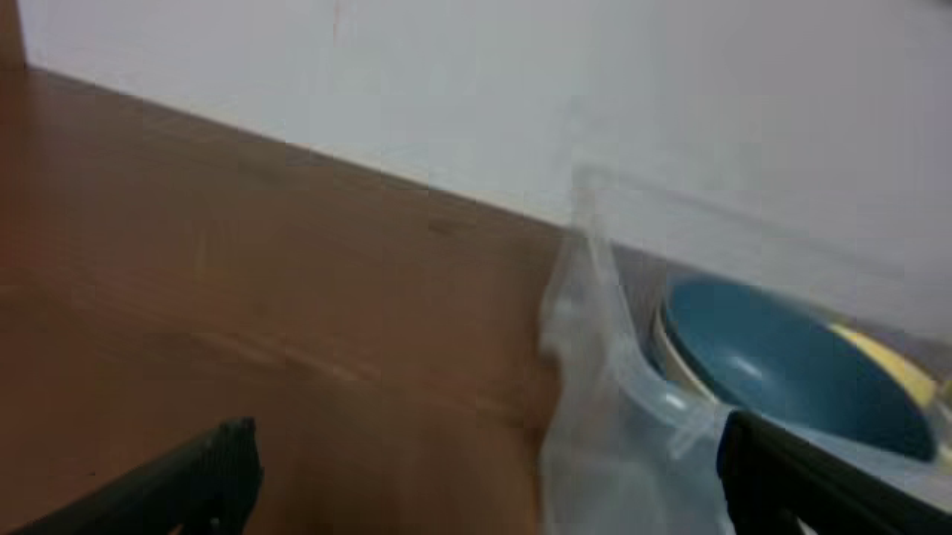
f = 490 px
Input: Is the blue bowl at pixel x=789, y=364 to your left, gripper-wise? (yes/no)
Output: no
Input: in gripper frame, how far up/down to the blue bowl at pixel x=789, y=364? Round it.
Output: down by 15 cm
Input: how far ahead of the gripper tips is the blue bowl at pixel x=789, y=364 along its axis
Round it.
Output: ~23 cm
